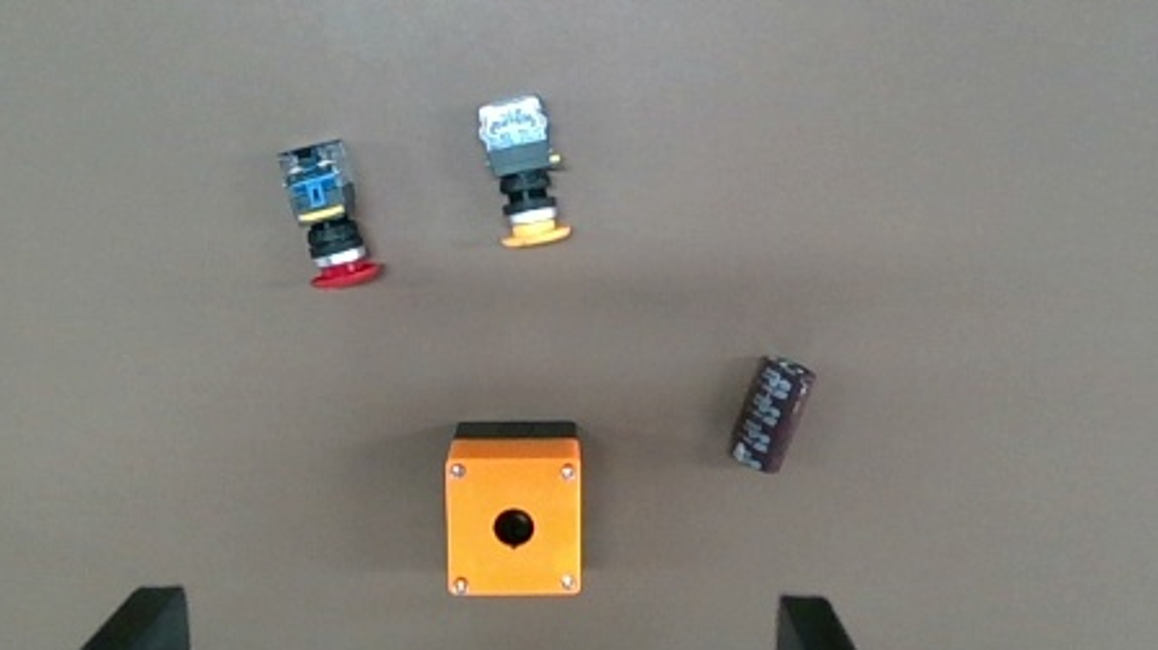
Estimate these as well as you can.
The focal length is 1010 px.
**Question:** Can the hand, opened 15 cm, get around the orange box? Return a boolean.
**Answer:** true

**Question:** what is distance of the orange box to the camera
Reply in plain English.
**Answer:** The range from the camera to the orange box is 53.8 cm.

